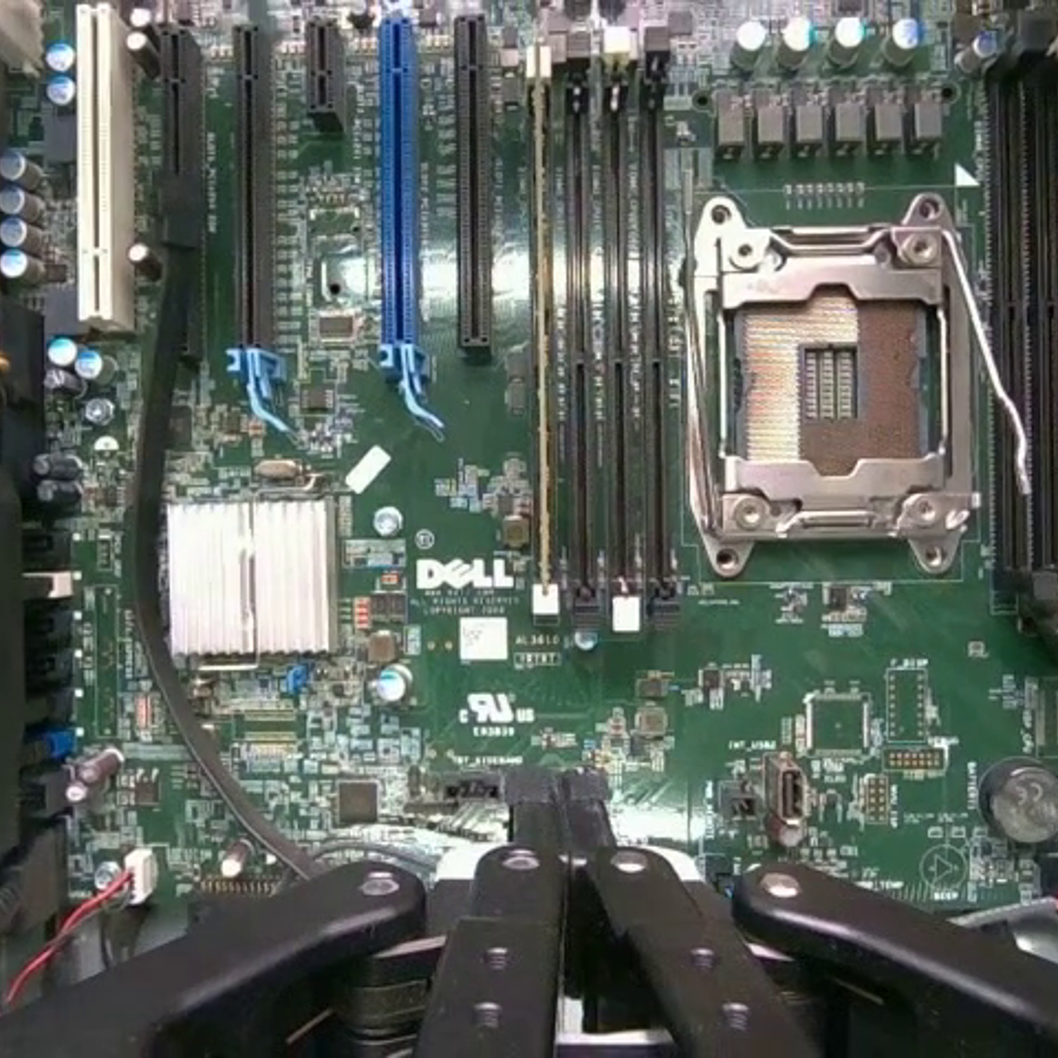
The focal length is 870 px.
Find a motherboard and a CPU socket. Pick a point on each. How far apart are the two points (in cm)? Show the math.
Motherboard: at (644, 428), depth: about 23.7 cm
CPU socket: at (829, 413), depth: about 23.5 cm
Offset in the image plane: about 5.0 cm
Depth offset = 23.7 - 23.5 = 0.2 cm
Straight-line distance = sqrt(offset in the image plane^2 + depth offset^2) = sqrt(5.0^2 + 0.2^2) = 5.0 cm
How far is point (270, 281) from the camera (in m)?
0.243
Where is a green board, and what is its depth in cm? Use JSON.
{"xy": [893, 693], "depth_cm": 23.7}
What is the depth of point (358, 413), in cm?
24.4
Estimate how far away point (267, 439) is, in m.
0.245
